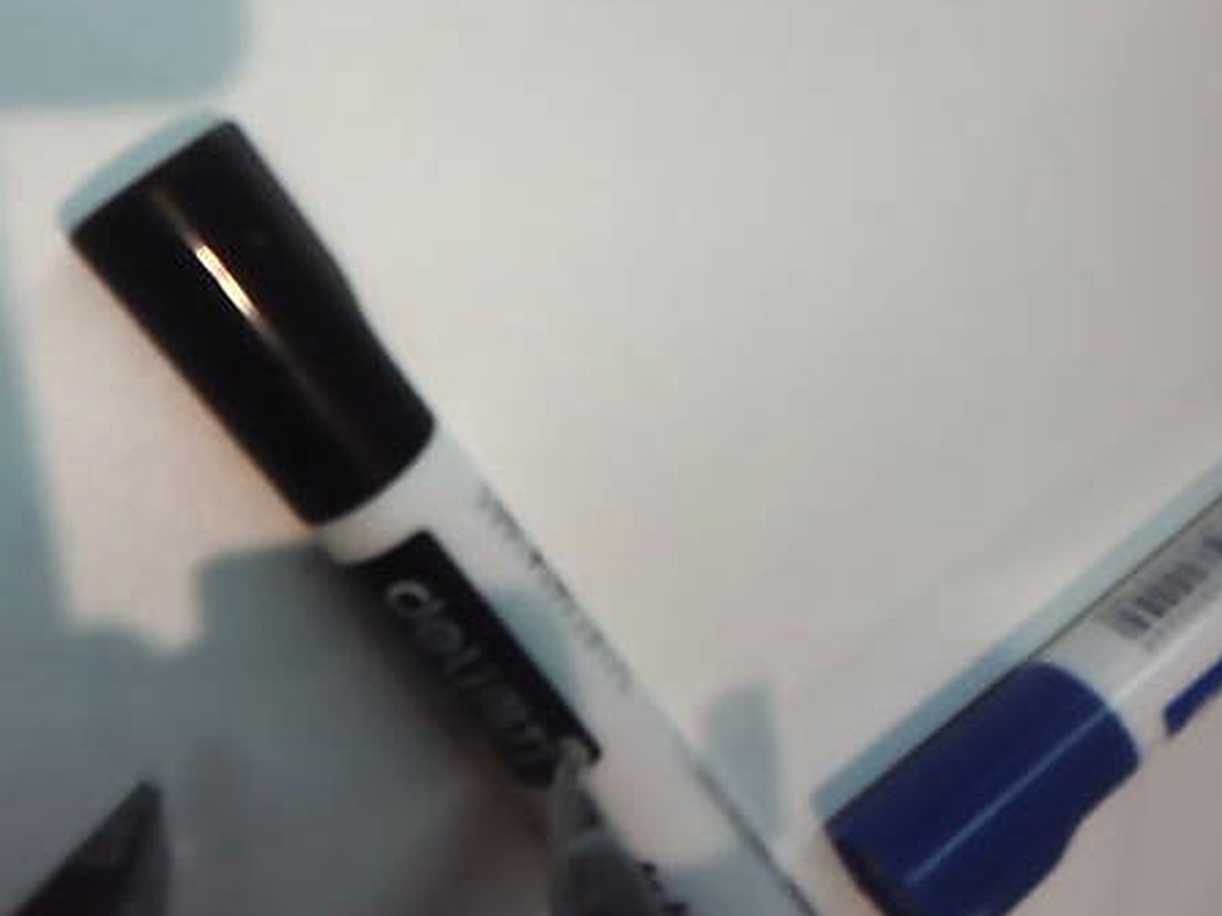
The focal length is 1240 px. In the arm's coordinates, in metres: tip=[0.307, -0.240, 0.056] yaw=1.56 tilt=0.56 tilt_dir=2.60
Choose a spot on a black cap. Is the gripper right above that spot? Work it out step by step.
Black cap: at (206, 250)
Spot straight below the gripper: (312, 737)
Offset right in the picture ~ -0.011 m
Offset up in the picture ~ 0.044 m
Picture right, in the arm's axes = (cos(yaw), sin(yaw)) = (cos(1.56), sin(1.56)) = (0.011, 1.000)
Picture up, in the arm's axes = (-sin(yaw), cos(yaw)) = (-1.000, 0.011)
Move = offset right * picture right + offset up * picture up = -0.011 * (0.011, 1.000) + 0.044 * (-1.000, 0.011) = (-0.044, -0.011) m
Goal = tip + move = (0.307, -0.240) + (-0.044, -0.011) = (0.263, -0.251) m
Distance to move = sqrt((-0.044)**2 + (-0.011)**2) = 0.045 m
Lined up (within 0.02 m)? 0.045 >= 0.02, so no
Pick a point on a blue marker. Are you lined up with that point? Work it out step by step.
Blue marker: at (966, 824)
Spot straight below the gripper: (312, 737)
Offset right in the picture ~ 0.067 m
Offset up in the picture ~ -0.012 m
Picture right, in the arm's axes = (cos(yaw), sin(yaw)) = (cos(1.56), sin(1.56)) = (0.011, 1.000)
Picture up, in the arm's axes = (-sin(yaw), cos(yaw)) = (-1.000, 0.011)
Move = offset right * picture right + offset up * picture up = 0.067 * (0.011, 1.000) + (-0.012) * (-1.000, 0.011) = (0.013, 0.067) m
Goal = tip + move = (0.307, -0.240) + (0.013, 0.067) = (0.320, -0.173) m
Distance to move = sqrt(0.013**2 + 0.067**2) = 0.068 m
Lined up (within 0.02 m)? 0.068 >= 0.02, so no
